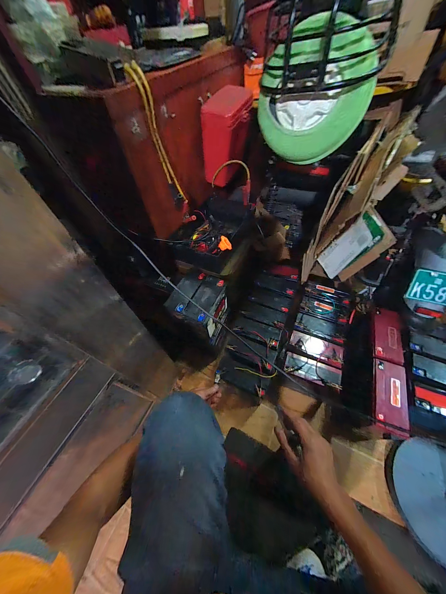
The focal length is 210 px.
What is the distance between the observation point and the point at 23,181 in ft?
0.784

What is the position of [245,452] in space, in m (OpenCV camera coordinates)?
(0.074, 0.504, 0.668)

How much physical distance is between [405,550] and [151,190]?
4.066ft

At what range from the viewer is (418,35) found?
55.6 centimetres

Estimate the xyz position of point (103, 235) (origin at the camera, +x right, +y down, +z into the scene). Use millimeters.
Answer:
(-483, -250, 830)

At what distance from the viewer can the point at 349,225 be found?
59.5 cm

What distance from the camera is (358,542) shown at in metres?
0.318

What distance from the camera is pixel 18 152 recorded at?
53.1 cm

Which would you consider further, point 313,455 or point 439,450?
point 439,450

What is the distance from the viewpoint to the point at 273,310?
0.836 meters

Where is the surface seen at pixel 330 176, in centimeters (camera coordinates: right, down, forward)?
(50.3, -56.4, 95.9)

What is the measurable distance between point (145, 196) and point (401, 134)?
740 mm

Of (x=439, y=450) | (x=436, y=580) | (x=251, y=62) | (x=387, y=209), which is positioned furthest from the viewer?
(x=387, y=209)

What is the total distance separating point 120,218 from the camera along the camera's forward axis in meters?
0.674

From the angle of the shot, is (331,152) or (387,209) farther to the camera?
(387,209)

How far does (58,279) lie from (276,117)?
2.117 ft

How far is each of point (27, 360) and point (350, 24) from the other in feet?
2.813

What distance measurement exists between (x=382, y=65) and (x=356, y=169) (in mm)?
209

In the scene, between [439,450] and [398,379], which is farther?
[439,450]

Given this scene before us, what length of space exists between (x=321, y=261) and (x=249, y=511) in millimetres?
897

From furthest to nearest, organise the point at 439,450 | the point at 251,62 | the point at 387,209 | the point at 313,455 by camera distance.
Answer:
1. the point at 387,209
2. the point at 251,62
3. the point at 439,450
4. the point at 313,455

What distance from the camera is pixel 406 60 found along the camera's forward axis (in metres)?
0.592

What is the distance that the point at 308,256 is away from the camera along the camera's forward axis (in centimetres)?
76.8
